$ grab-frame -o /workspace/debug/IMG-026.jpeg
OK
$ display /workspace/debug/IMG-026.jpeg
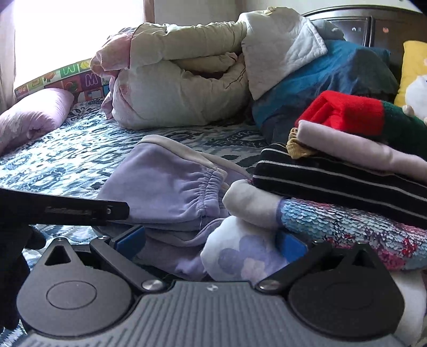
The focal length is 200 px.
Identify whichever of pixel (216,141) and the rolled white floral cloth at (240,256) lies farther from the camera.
Pixel (216,141)
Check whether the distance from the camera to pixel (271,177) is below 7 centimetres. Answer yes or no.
No
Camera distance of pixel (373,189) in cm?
10.4 centimetres
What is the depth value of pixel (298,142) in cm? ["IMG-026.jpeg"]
13.5 centimetres
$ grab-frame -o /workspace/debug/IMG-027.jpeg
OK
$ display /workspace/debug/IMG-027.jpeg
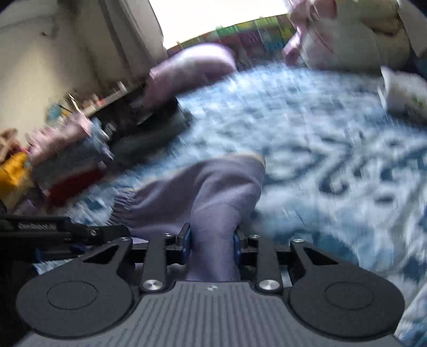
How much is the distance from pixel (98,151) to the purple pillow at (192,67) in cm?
92.4 centimetres
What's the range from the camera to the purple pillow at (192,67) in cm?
110.7 centimetres
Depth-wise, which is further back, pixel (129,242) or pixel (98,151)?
Pixel (98,151)
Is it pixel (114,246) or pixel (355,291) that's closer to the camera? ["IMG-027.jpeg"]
Pixel (355,291)
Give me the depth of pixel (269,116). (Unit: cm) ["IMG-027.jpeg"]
42.9 centimetres
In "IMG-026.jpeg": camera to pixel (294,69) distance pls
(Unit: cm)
46.4 centimetres
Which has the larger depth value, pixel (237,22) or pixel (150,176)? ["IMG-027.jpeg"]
Pixel (237,22)
